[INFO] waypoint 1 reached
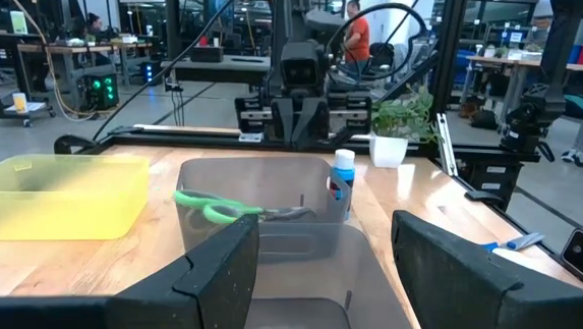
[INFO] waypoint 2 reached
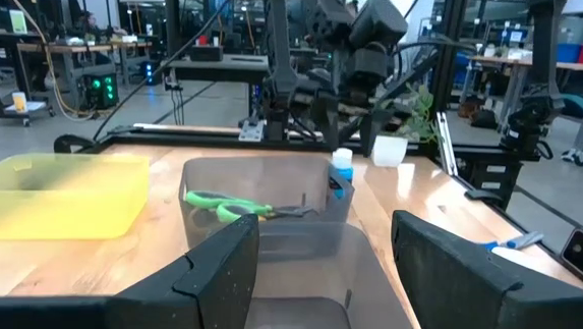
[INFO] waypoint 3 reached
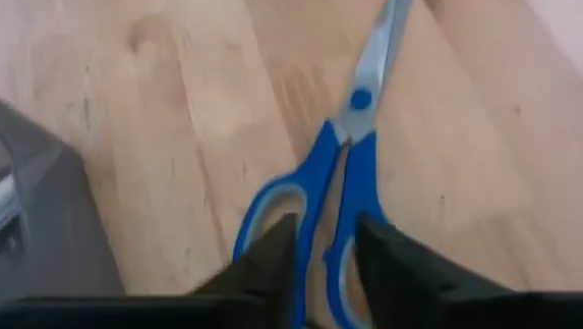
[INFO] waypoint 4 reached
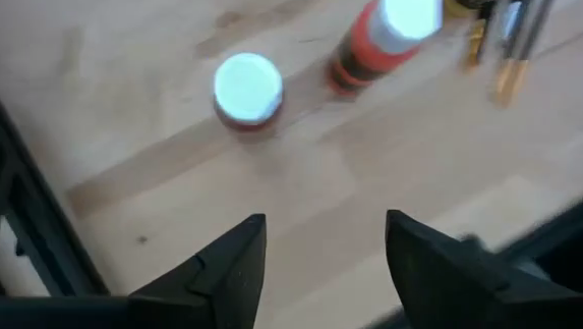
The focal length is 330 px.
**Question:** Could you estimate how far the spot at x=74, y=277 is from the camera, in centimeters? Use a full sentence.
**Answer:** The distance from the camera to the spot at x=74, y=277 is 22.1 cm.

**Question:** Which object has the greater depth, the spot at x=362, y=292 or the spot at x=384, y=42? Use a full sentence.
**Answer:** Between the spot at x=362, y=292 and the spot at x=384, y=42, the greater distance from the camera belongs to the spot at x=362, y=292.

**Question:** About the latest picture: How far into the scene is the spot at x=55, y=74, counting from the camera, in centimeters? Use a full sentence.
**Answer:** The estimated depth of the spot at x=55, y=74 from the camera is 22.9 cm.

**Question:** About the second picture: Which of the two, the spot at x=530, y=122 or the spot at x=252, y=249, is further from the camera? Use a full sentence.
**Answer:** Of the spot at x=530, y=122 and the spot at x=252, y=249, the more remote from the camera is the spot at x=530, y=122.

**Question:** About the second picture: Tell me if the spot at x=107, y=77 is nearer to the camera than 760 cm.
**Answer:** Yes.

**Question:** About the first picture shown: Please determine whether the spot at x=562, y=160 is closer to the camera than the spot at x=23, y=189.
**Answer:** No.

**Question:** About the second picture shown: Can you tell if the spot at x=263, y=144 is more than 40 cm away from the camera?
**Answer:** Yes.

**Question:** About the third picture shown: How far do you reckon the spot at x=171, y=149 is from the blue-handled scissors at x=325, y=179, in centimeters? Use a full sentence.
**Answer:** A straight line from the spot at x=171, y=149 to the blue-handled scissors at x=325, y=179 would be 8.1 cm long.

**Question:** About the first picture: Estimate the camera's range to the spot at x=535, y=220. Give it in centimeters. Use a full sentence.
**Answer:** The spot at x=535, y=220 sits 212.7 cm from the camera.

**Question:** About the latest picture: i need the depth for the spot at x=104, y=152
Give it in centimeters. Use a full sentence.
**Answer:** The scene depth at the spot at x=104, y=152 is 23.4 cm.

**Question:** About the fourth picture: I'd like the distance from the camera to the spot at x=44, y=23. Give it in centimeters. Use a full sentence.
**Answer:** The camera sees the spot at x=44, y=23 at a depth of 22.6 cm.

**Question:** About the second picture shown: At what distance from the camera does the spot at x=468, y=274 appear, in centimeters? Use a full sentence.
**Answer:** The camera is separated from the spot at x=468, y=274 by 6.6 cm.

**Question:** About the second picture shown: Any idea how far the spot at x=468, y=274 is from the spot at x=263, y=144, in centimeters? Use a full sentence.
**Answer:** Taking depth into account, the spot at x=468, y=274 and the spot at x=263, y=144 are 69.3 cm apart.

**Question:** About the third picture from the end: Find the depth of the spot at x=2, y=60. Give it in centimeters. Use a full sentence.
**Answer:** The depth of the spot at x=2, y=60 is 355.7 cm.

